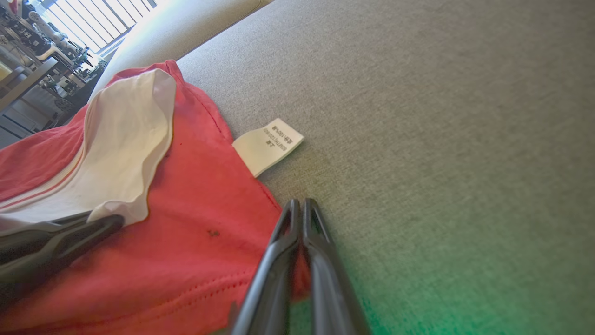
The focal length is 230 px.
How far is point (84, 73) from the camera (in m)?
2.218
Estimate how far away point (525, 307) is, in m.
0.061
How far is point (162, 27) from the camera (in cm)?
67.6
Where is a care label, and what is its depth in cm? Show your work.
Location: (267, 145)
Opposite edges: (243, 161), (290, 126)
Size in pixels = √((290 - 243)² + (161 - 126)²) = 59 px
Real size ≈ 3.0 cm
Depth = focal length × real size / size in pixels = 230 × 3.0 / 59 = 11.7 cm
